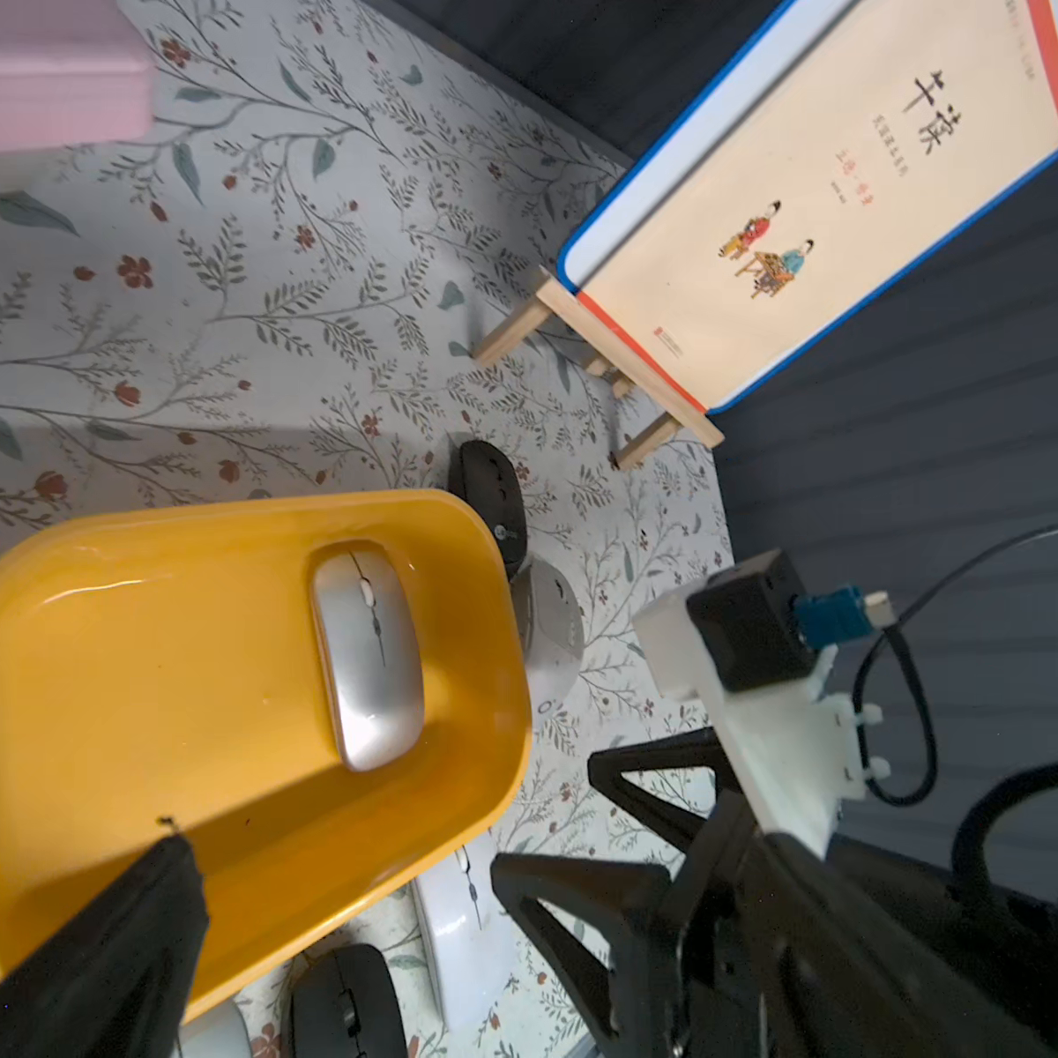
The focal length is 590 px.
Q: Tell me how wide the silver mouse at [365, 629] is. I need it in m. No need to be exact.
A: 0.05 m.
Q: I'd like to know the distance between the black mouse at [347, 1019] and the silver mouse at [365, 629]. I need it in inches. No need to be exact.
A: 7 in.
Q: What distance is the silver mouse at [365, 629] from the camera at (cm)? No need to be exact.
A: 31 cm.
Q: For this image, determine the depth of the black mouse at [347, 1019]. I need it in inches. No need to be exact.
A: 11 in.
